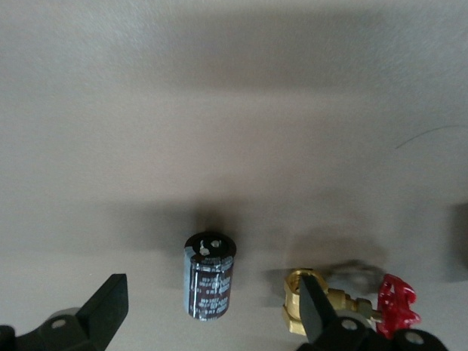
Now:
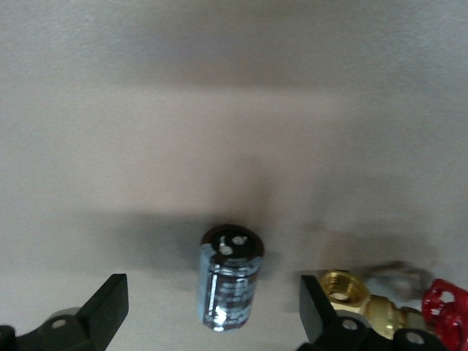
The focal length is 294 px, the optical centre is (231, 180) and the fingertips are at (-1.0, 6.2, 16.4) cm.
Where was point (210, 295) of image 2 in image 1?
[193, 289]
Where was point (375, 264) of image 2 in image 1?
[335, 263]
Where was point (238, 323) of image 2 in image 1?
[217, 313]
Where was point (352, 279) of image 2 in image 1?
[314, 276]
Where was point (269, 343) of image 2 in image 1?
[246, 332]
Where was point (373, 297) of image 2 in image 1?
[331, 290]
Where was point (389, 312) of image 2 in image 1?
[343, 302]
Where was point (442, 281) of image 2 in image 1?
[390, 275]
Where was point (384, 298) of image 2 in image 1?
[341, 291]
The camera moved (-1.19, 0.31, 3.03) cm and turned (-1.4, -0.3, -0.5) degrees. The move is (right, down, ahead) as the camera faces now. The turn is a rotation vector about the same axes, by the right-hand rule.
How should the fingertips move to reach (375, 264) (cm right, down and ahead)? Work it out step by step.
In image 1: (335, 263)
Lens distortion: small
Corrected for the turn = (335, 263) rotated by (1.4, 0.3, 0.5) degrees = (335, 256)
Disparity in x = 335 - 375 = -40 px
Pixels from centre = 335 - 231 = 104 px
Depth = (focal length · move right - pixels from centre · move ahead) / disparity = (294 · (-1.19) - 104 · 3.03) / (-40) = (-349.86 - 315.12) / (-40) = -664.98 / (-40) = 16.6 cm
Right of the camera = (x - centre x) · depth / focal length = (375 - 231) · 16.6 / 294 = 8.1 cm
Down from the camera = (y - centre y) · depth / focal length = (264 - 180) · 16.6 / 294 = 4.7 cm
From the fingertips = (right, down, depth) - fingertips = (8.1, 4.7, 16.6) - (-1.0, 6.2, 16.4) = (9.1, -1.5, 0.2) cm
Is that point where the fingertips would close? no
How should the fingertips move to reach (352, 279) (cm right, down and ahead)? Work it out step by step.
In image 1: (314, 276)
Lens distortion: small
Corrected for the turn = (314, 276) rotated by (1.4, 0.3, 0.5) degrees = (314, 269)
Disparity in x = 314 - 352 = -38 px
Pixels from centre = 314 - 231 = 83 px
Depth = (focal length · move right - pixels from centre · move ahead) / disparity = (294 · (-1.19) - 83 · 3.03) / (-38) = (-349.86 - 251.49) / (-38) = -601.35 / (-38) = 15.8 cm
Right of the camera = (x - centre x) · depth / focal length = (352 - 231) · 15.8 / 294 = 6.5 cm
Down from the camera = (y - centre y) · depth / focal length = (279 - 180) · 15.8 / 294 = 5.3 cm
From the fingertips = (right, down, depth) - fingertips = (6.5, 5.3, 15.8) - (-1.0, 6.2, 16.4) = (7.5, -0.9, -0.6) cm
Is that point where the fingertips would close? no
